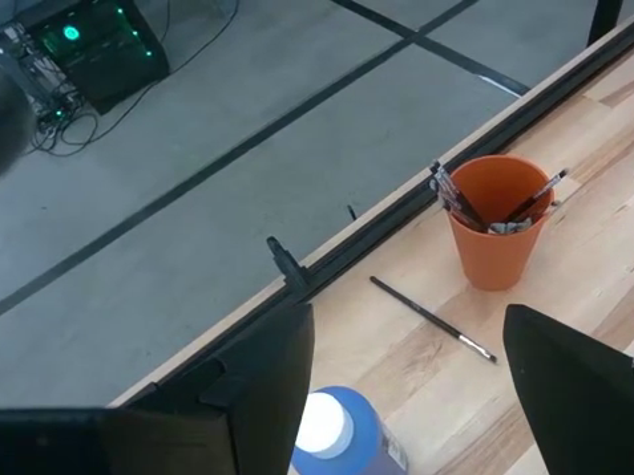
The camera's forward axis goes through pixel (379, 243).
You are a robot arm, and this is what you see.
Tell me the x, y and z of the blue bottle as seen from the camera, in cm, with x right, y down, z forward.
(-1.5, 10.2, 21.2)

Give me the signed offset of the orange plastic cup from the camera along each of the axes x right, y down, z forward, in cm.
(10.0, -5.3, 35.8)

